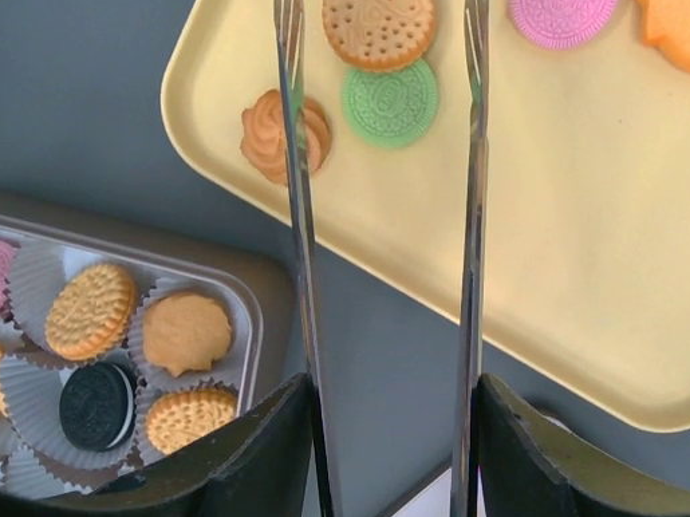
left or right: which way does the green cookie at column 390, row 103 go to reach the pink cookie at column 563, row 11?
Right
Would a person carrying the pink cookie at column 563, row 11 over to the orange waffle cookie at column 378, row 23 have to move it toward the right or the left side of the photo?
Left
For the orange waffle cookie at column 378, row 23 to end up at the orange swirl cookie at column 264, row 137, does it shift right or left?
Left
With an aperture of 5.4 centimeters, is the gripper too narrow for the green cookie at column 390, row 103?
No
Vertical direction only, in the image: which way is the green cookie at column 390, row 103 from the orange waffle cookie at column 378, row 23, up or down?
Down
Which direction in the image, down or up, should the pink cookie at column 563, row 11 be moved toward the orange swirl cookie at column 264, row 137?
Down
